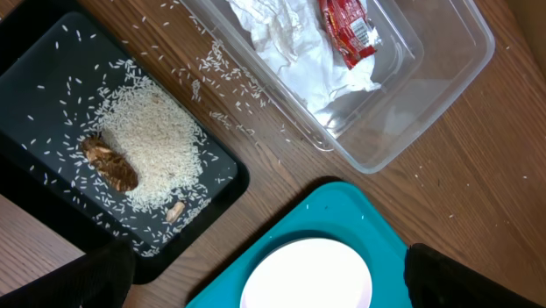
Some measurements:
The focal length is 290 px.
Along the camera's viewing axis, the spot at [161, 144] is 32.0 cm out.
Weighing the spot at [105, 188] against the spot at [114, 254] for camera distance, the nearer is the spot at [114, 254].
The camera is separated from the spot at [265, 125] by 34.5 cm.
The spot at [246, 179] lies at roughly 34.8 cm from the camera.
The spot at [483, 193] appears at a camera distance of 43.6 cm.
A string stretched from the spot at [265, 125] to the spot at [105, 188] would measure 19.5 cm.
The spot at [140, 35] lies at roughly 29.9 cm from the camera.
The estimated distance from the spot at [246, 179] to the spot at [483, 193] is 36.9 cm.
